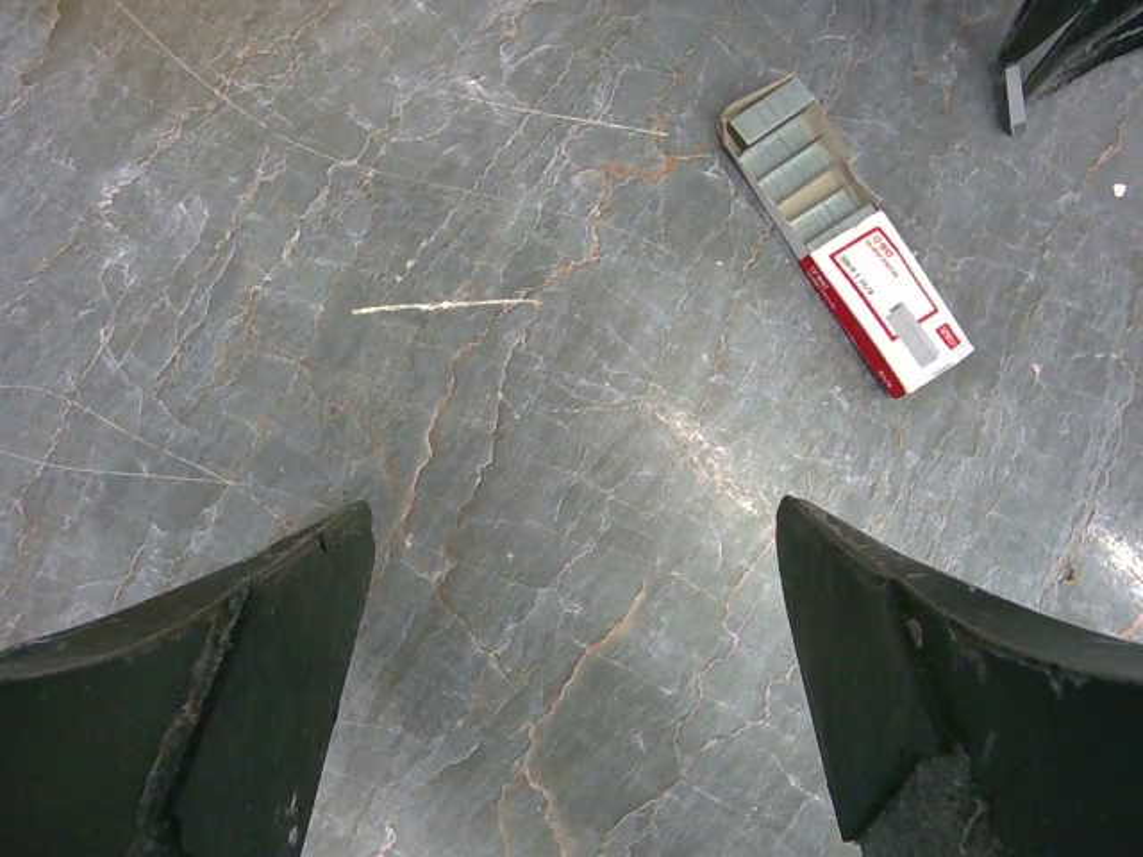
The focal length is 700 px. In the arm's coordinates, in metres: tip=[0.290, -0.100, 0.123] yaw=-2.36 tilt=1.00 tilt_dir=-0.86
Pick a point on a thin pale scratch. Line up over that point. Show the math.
Thin pale scratch: at (502, 302)
Going straight down, the gripper lands at: (537, 522)
Error right in the image ≈ -0.014 m
Error up in the image ≈ 0.084 m
Image right, in the arm's axes = (cos(yaw), sin(yaw)) = (cos(-2.36), sin(-2.36)) = (-0.710, -0.704)
Image up, in the arm's axes = (-sin(yaw), cos(yaw)) = (0.704, -0.710)
Move = error right × image right + error up × image up = -0.014 × (-0.710, -0.704) + 0.084 × (0.704, -0.710) = (0.069, -0.050) m
Target = tip + move = (0.290, -0.100) + (0.069, -0.050) = (0.359, -0.150) m
Distance to move = √(0.069² + (-0.050)²) = 0.085 m
Lined up already (within 0.02 m)? 0.085 ≥ 0.02, so no
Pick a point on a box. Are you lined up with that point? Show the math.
Box: at (779, 138)
Going straight down, the gripper lands at: (537, 522)
Error right in the image ≈ 0.100 m
Error up in the image ≈ 0.159 m
Image right, in the arm's axes = (cos(yaw), sin(yaw)) = (cos(-2.36), sin(-2.36)) = (-0.710, -0.704)
Image up, in the arm's axes = (-sin(yaw), cos(yaw)) = (0.704, -0.710)
Move = error right × image right + error up × image up = 0.100 × (-0.710, -0.704) + 0.159 × (0.704, -0.710) = (0.041, -0.183) m
Target = tip + move = (0.290, -0.100) + (0.041, -0.183) = (0.331, -0.283) m
Distance to move = √(0.041² + (-0.183)²) = 0.188 m
Lined up (within 0.02 m)? 0.188 ≥ 0.02, so no
